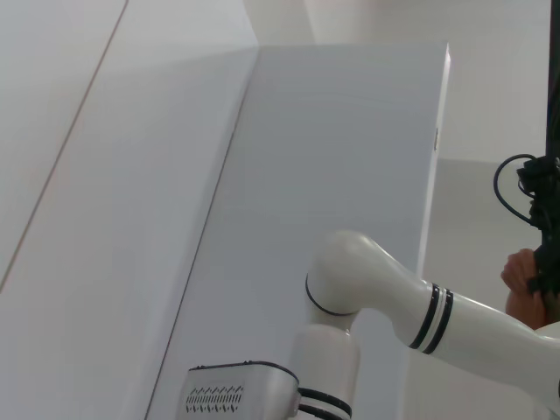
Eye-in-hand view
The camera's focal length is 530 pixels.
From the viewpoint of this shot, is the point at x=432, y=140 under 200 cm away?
yes
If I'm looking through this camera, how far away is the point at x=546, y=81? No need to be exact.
203 cm
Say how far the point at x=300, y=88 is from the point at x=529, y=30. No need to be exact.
152 cm
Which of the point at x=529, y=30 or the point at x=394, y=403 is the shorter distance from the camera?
the point at x=394, y=403
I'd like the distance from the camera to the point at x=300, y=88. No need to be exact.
105 cm
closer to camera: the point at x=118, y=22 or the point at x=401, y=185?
the point at x=118, y=22
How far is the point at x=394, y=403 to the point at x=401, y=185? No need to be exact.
35 cm
